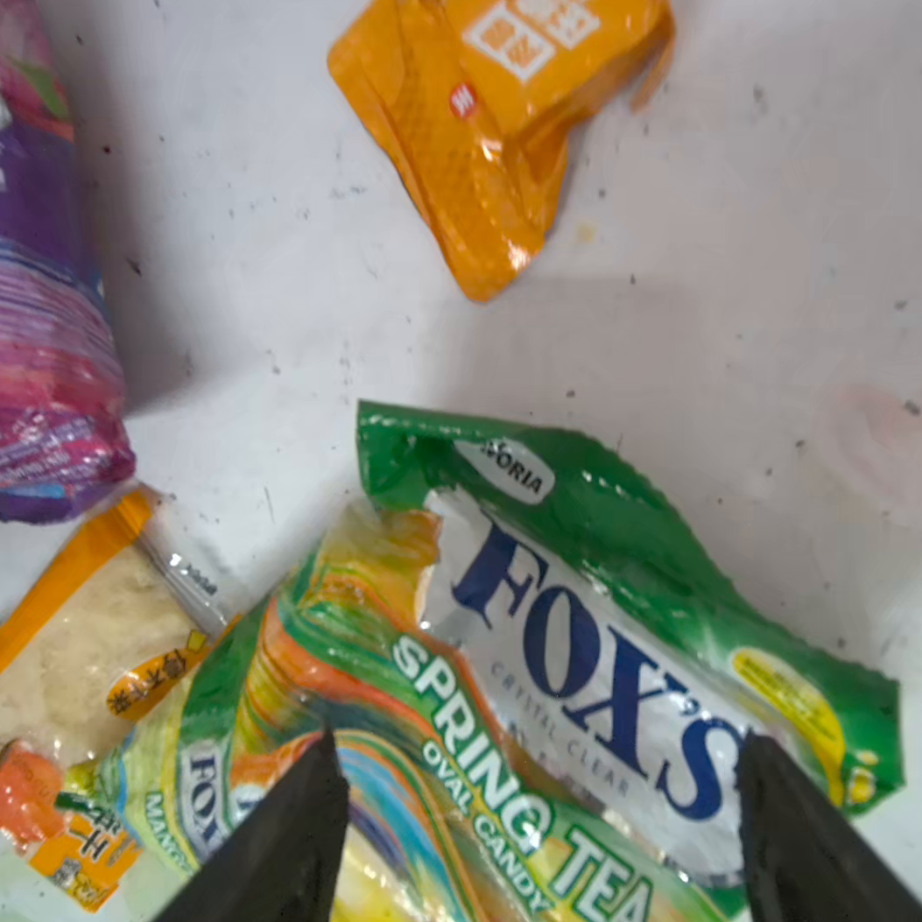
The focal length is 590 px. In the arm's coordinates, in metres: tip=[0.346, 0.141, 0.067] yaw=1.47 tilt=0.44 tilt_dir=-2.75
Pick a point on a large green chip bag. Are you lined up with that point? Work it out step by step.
Large green chip bag: at (536, 665)
Going straight down, the gripper lands at: (549, 724)
Gap right in the picture ≈ -0.003 m
Gap up in the picture ≈ 0.009 m
Picture right, in the arm's axes = (cos(yaw), sin(yaw)) = (cos(1.47), sin(1.47)) = (0.101, 0.995)
Picture up, in the arm's axes = (-sin(yaw), cos(yaw)) = (-0.995, 0.101)
Move = gap right × picture right + gap up × picture up = -0.003 × (0.101, 0.995) + 0.009 × (-0.995, 0.101) = (-0.009, -0.002) m
New position = tip + move = (0.346, 0.141) + (-0.009, -0.002) = (0.337, 0.139) m
Length of the move = √((-0.009)² + (-0.002)²) = 0.009 m
Lined up (within 0.02 m)? 0.009 < 0.02, so yes
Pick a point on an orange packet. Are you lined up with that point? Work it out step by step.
Orange packet: at (472, 73)
Going straight down, the gripper lands at: (549, 724)
Gap right in the picture ≈ -0.022 m
Gap up in the picture ≈ 0.119 m
Picture right, in the arm's axes = (cos(yaw), sin(yaw)) = (cos(1.47), sin(1.47)) = (0.101, 0.995)
Picture up, in the arm's axes = (-sin(yaw), cos(yaw)) = (-0.995, 0.101)
Move = gap right × picture right + gap up × picture up = -0.022 × (0.101, 0.995) + 0.119 × (-0.995, 0.101) = (-0.121, -0.010) m
New position = tip + move = (0.346, 0.141) + (-0.121, -0.010) = (0.225, 0.131) m
Length of the move = √((-0.121)² + (-0.010)²) = 0.121 m
Lined up (within 0.02 m)? 0.121 ≥ 0.02, so no
